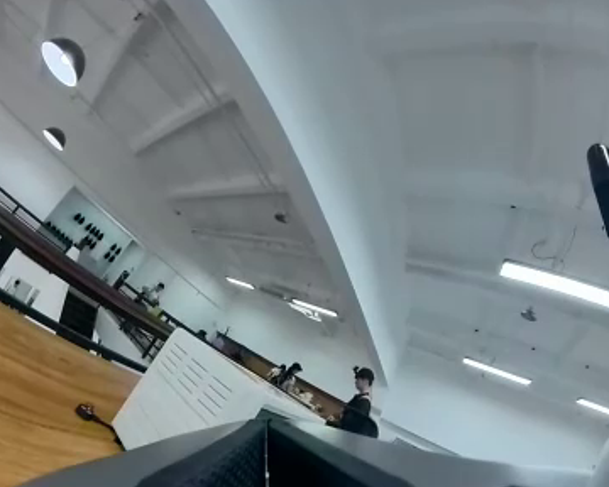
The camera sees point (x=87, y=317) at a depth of 3.34 meters.
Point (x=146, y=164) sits 5.03 meters from the camera.
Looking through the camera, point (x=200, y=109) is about 3.38 meters away.
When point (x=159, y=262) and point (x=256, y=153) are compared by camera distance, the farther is point (x=159, y=262).
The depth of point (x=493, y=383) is 4.07 meters.
